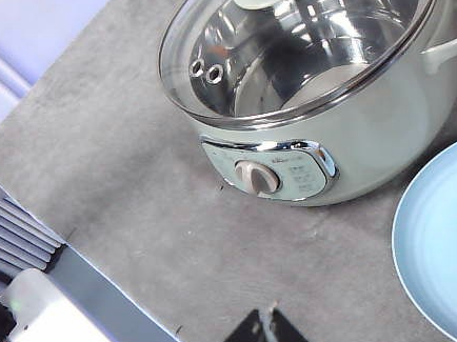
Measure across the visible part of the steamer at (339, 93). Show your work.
Real span ≈ 24.5 cm
Edges: (165, 93), (455, 93)
Span in pixels = 455 - 165 = 290 px
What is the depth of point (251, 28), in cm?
47.4
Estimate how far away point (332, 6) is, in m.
0.469
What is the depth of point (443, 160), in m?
0.403
